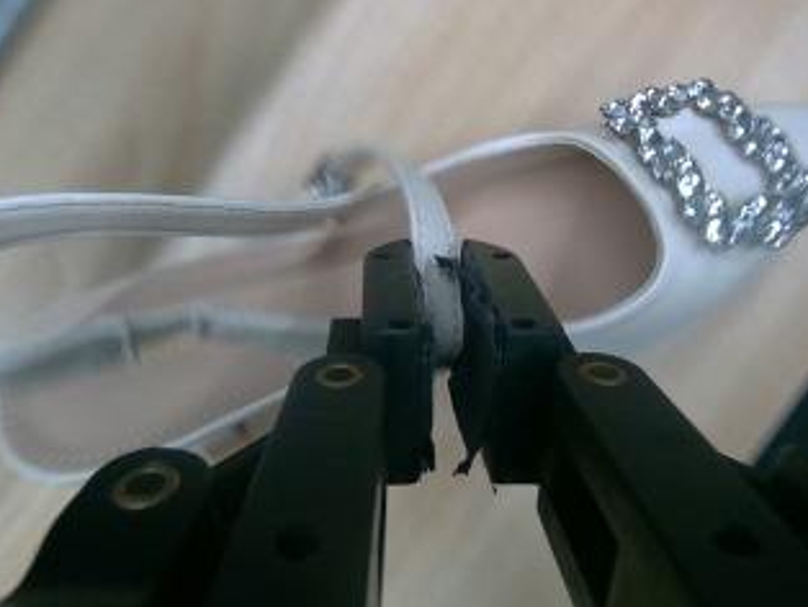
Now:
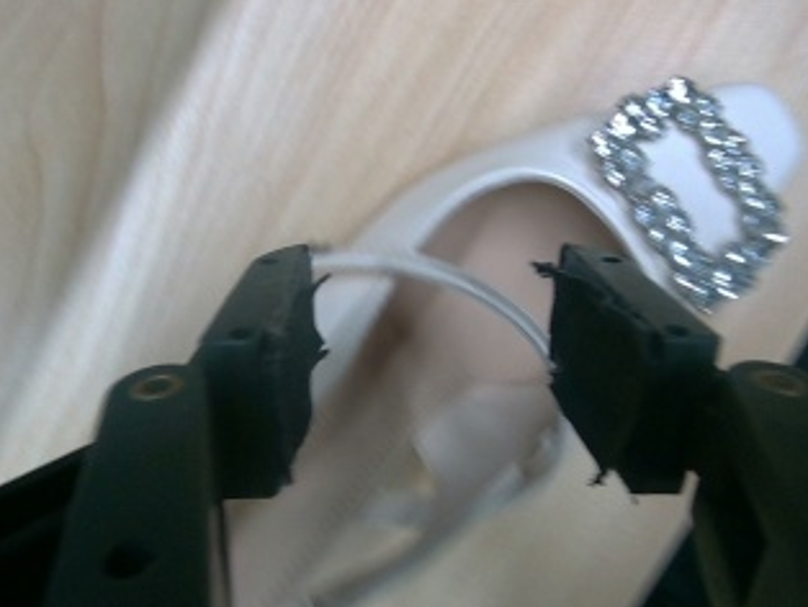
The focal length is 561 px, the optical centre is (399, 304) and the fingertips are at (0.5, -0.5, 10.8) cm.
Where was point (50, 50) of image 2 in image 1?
[159, 57]
